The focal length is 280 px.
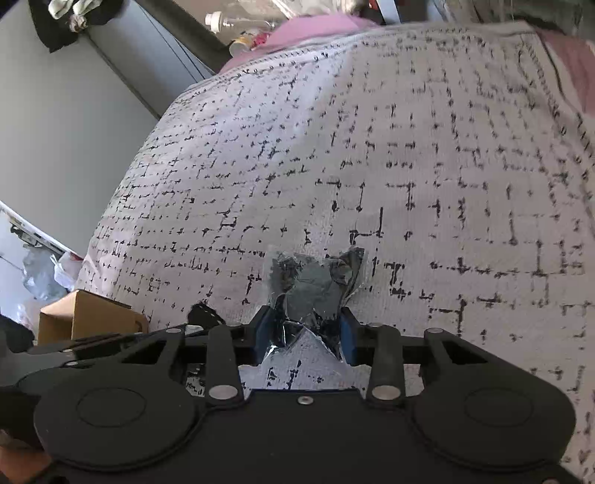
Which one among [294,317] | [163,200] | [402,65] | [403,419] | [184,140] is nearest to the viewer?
[403,419]

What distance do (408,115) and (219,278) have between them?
0.23 metres

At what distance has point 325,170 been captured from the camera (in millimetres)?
245

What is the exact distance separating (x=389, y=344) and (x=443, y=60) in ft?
1.14

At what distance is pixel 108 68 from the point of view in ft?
3.30

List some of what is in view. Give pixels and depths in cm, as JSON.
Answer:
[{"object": "wrapped dark cloth", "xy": [315, 283], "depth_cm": 13.6}]

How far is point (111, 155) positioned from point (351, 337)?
160.0 centimetres

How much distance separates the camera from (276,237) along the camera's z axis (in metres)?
0.23

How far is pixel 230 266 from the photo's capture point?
0.24 meters

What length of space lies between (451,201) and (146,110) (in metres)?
1.74

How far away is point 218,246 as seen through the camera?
26.0 cm

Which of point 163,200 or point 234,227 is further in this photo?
point 163,200

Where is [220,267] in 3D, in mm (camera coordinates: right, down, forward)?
(-78, 19, 246)

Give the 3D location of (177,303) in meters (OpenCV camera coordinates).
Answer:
(-0.131, 0.058, 0.258)

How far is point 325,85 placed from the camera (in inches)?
12.64

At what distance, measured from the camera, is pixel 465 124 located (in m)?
0.21

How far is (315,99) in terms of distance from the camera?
31.5cm

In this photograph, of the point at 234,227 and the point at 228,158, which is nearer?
the point at 234,227
